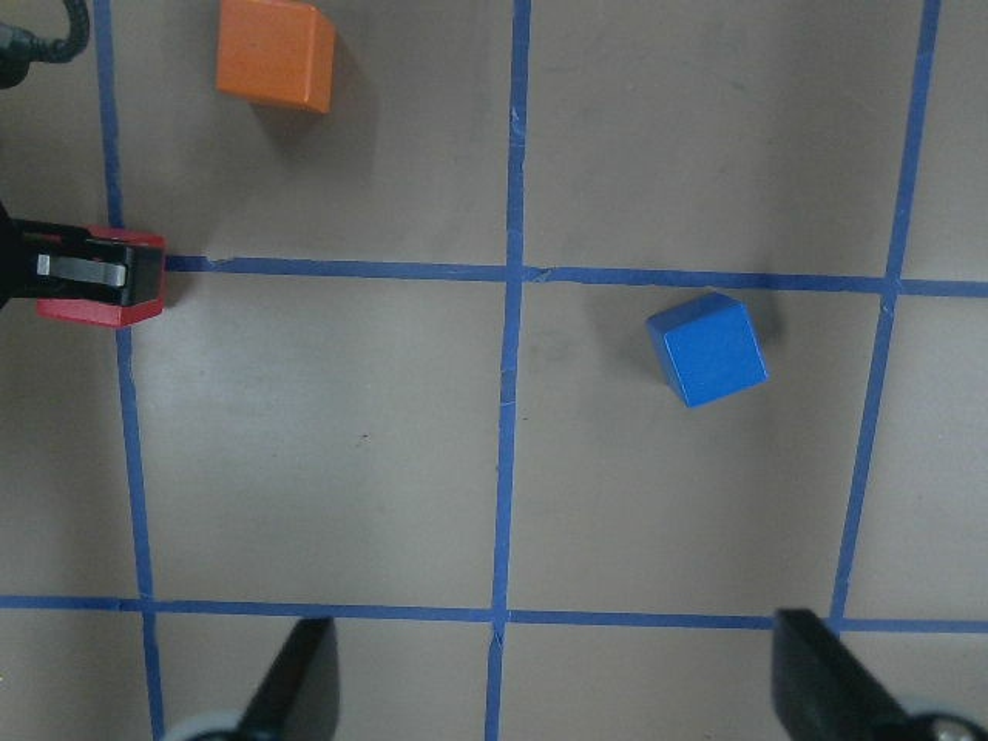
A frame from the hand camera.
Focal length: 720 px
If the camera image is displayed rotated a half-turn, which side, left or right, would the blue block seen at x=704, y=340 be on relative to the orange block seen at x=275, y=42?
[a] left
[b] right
a
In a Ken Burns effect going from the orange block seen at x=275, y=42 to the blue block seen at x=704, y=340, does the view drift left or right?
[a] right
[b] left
a
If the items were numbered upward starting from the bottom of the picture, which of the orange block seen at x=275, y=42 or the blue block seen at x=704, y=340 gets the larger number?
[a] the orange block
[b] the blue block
a
